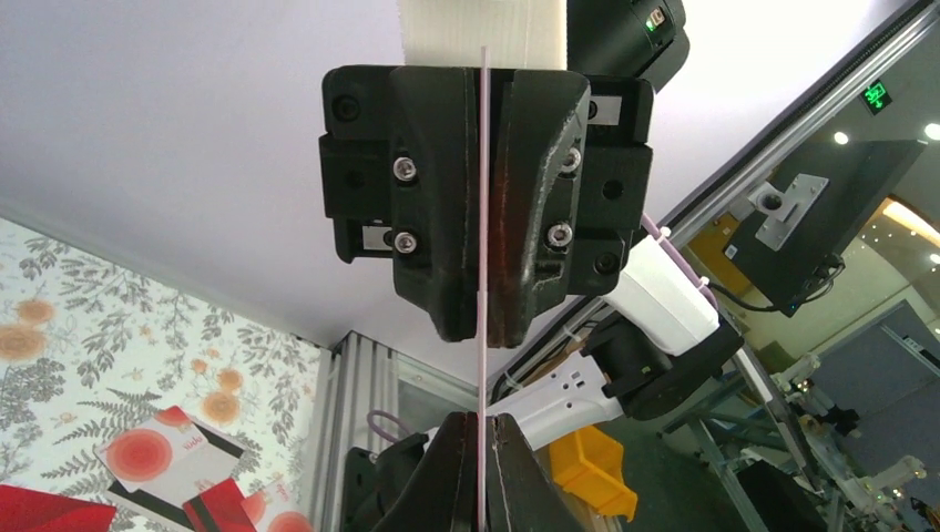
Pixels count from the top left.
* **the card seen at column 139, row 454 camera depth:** 45.3 cm
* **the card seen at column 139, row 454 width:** 5.3 cm
